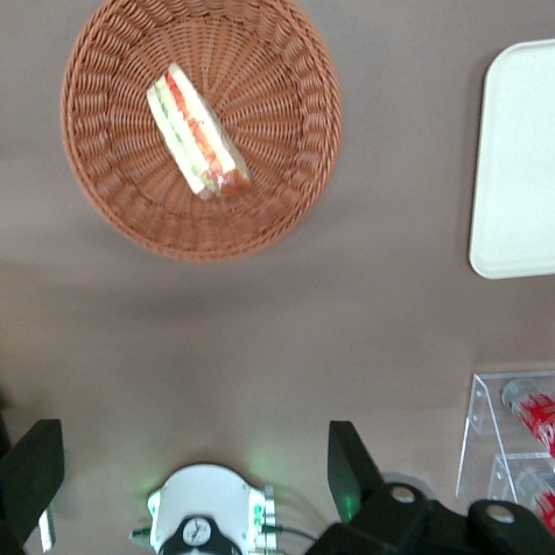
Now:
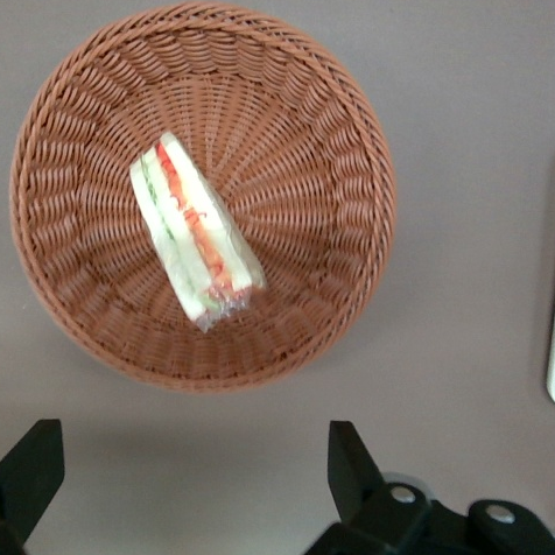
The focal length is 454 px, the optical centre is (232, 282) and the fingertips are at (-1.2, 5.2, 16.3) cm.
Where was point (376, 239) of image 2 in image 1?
[328, 140]
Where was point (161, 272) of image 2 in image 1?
[173, 173]
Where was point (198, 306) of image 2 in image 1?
[200, 184]
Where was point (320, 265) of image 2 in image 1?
[291, 165]
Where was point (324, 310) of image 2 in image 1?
[294, 197]
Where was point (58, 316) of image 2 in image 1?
[99, 206]
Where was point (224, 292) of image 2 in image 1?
[217, 174]
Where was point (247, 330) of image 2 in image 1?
[239, 217]
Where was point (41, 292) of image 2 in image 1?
[85, 188]
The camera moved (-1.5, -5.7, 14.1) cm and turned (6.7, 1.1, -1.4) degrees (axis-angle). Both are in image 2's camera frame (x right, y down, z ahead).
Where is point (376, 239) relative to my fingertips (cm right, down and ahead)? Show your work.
In image 1: (328, 140)
Lens distortion: small
With the camera's turn undone = (328, 140) rotated by (-6.7, -1.1, 1.4) degrees = (319, 199)
Disparity in x = 319 − 376 = -57 px
Pixels from centre = 319 − 232 = 87 px
Depth = (focal length × move right − pixels from centre × move ahead) ÷ disparity = (454 × (-1.5) − 87 × 14.1) ÷ (-57) = (-681 − 1226.7) ÷ (-57) = -1907.7 ÷ (-57) = 33.5 cm
Right of the camera = (x − centre x) × depth ÷ focal length = (376 − 232) × 33.5 ÷ 454 = 10.6 cm
Down from the camera = (y − centre y) × depth ÷ focal length = (239 − 282) × 33.5 ÷ 454 = -3.2 cm
Offset = (right, down, depth) − fingertips = (10.6, -3.2, 33.5) − (-1.2, 5.2, 16.3) = (11.8, -8.4, 17.2) cm
If I closed now, would that point be between the fingertips? no
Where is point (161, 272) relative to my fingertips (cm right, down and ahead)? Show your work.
In image 1: (173, 173)
Lens distortion: small
With the camera's turn undone = (173, 173) rotated by (-6.7, -1.1, 1.4) degrees = (167, 226)
Disparity in y = 226 − 272 = -46 px
Pixels from centre = 226 − 282 = -56 px
Depth = (focal length × move down − pixels from centre × move ahead) ÷ disparity = (454 × (-5.7) − (-56) × 14.1) ÷ (-46) = (-2587.8 − (-789.6)) ÷ (-46) = -1798.2 ÷ (-46) = 39.1 cm
Right of the camera = (x − centre x) × depth ÷ focal length = (161 − 232) × 39.1 ÷ 454 = -6.1 cm
Down from the camera = (y − centre y) × depth ÷ focal length = (272 − 282) × 39.1 ÷ 454 = -0.9 cm
Offset = (right, down, depth) − fingertips = (-6.1, -0.9, 39.1) − (-1.2, 5.2, 16.3) = (-4.9, -6.1, 22.8) cm
If I closed now, would that point be between the fingertips? no
